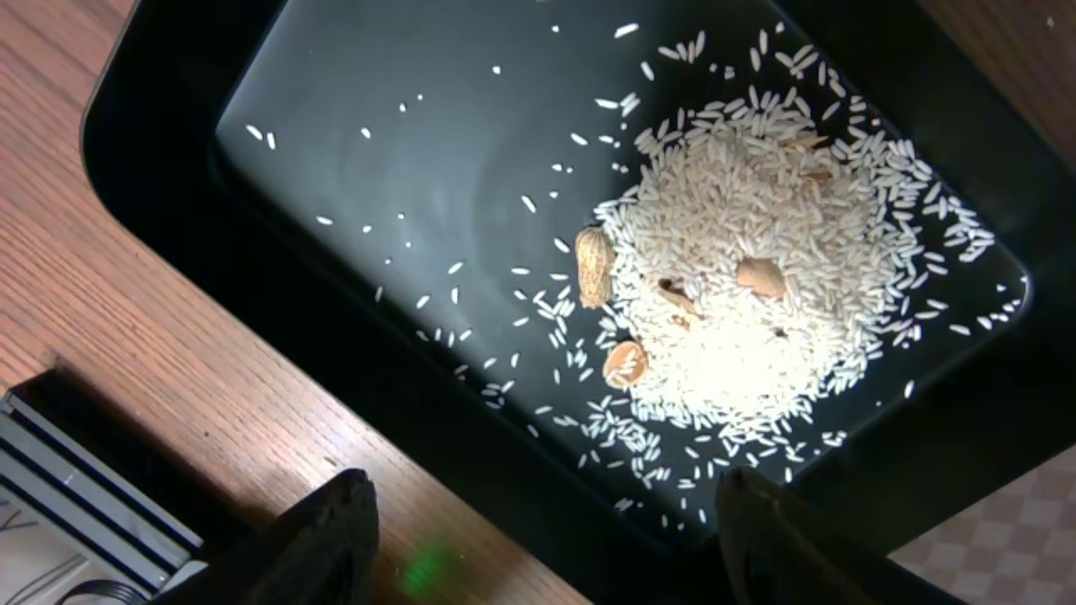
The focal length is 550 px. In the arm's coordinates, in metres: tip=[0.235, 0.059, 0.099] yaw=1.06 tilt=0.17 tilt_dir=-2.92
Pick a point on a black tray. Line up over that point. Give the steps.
Black tray: at (883, 486)
Spot straight below the gripper: (575, 301)
Offset right in the picture ≈ 0.108 m
Offset up in the picture ≈ -0.056 m
Picture right, in the arm's axes = (cos(yaw), sin(yaw)) = (cos(1.06), sin(1.06)) = (0.489, 0.872)
Picture up, in the arm's axes = (-sin(yaw), cos(yaw)) = (-0.872, 0.489)
Move = offset right × picture right + offset up × picture up = 0.108 × (0.489, 0.872) + (-0.056) × (-0.872, 0.489) = (0.102, 0.067) m
Target = tip + move = (0.235, 0.059) + (0.102, 0.067) = (0.337, 0.126) m
Distance to move = √(0.102² + 0.067²) = 0.122 m
Lined up before the move (within 0.02 m)? 0.122 ≥ 0.02, so no
